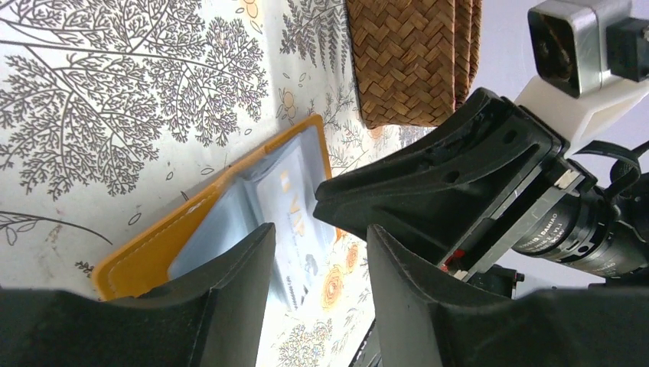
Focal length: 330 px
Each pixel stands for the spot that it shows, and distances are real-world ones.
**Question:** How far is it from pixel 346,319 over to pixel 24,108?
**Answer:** Measured in 3D, the distance from pixel 346,319 to pixel 24,108 is 288 mm.

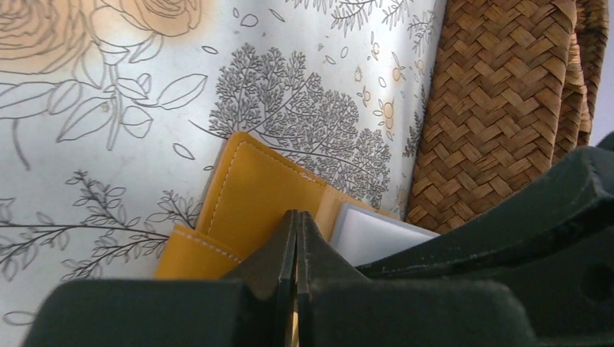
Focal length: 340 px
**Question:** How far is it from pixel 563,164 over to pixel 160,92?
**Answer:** Measured in 3D, the distance from pixel 563,164 to pixel 160,92 is 122 mm.

